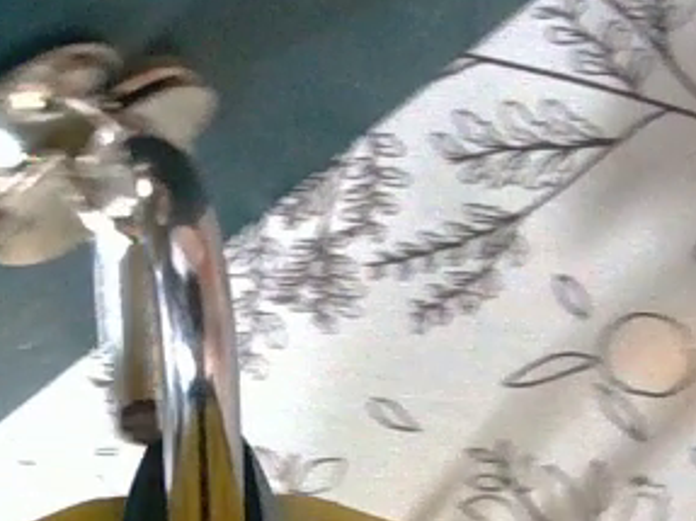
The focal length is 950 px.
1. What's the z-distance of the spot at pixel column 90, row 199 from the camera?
6.3 centimeters from the camera.
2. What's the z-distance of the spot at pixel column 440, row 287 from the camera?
11.3 centimeters from the camera.
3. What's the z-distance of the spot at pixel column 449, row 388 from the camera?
11.2 centimeters from the camera.
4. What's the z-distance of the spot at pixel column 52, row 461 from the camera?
12.3 centimeters from the camera.
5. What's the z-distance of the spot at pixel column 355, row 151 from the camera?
11.5 centimeters from the camera.
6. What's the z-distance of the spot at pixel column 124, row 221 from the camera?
6.2 centimeters from the camera.
